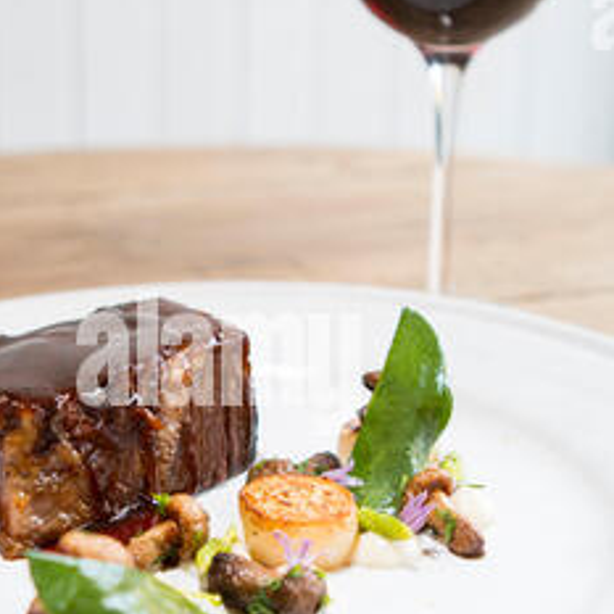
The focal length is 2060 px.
<question>Depth of the green leaf garnish at (133, 612) from the viewer (cm)? Round it.</question>
<answer>53 centimeters, roughly.</answer>
<question>What's the depth to the seared scallop at (299, 520) (cm)? Round it.</question>
<answer>Around 63 centimeters.</answer>
<question>In the actual world, the seared scallop at (299, 520) is how far from the wine glass stem at (444, 162) (cm)? Round it.</question>
<answer>Around 21 centimeters.</answer>
